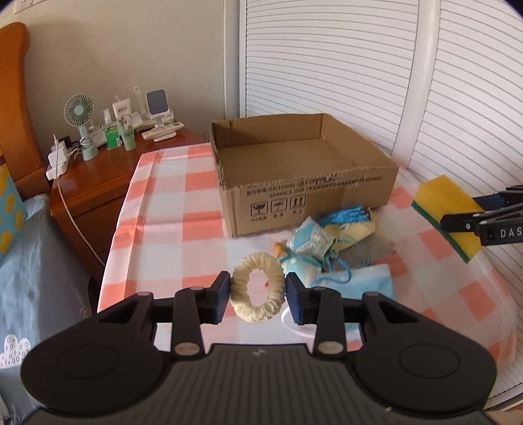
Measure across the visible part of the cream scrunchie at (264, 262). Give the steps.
True span ≈ 3.9 cm
Edge pixels: (257, 252), (257, 322)
Span in pixels = 322 − 252 = 70 px
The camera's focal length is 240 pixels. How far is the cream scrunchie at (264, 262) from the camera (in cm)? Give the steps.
Depth = focal length × true span ÷ span in pixels = 240 × 3.9 ÷ 70 = 13.4 cm
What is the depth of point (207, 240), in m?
0.307
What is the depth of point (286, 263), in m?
0.231
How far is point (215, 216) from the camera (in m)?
0.340
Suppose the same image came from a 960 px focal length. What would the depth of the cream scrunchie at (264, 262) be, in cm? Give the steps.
Depth = focal length × true span ÷ span in pixels = 960 × 3.9 ÷ 70 = 53.5 cm
